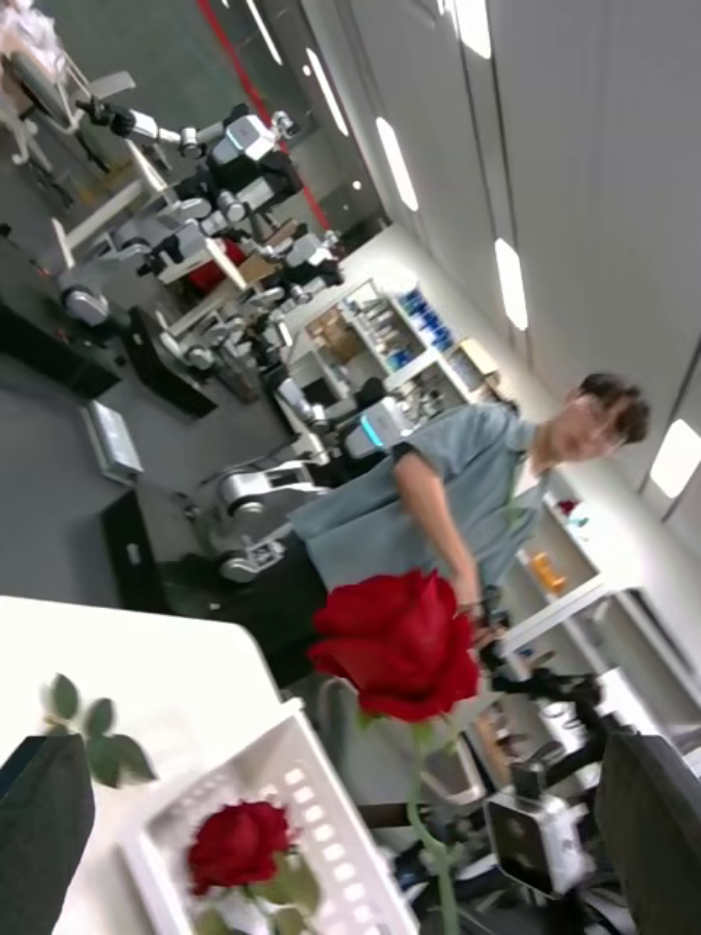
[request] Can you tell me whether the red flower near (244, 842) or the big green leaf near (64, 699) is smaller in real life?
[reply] the big green leaf
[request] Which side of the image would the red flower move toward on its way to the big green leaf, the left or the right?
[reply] left
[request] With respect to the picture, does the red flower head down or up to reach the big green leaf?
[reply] up
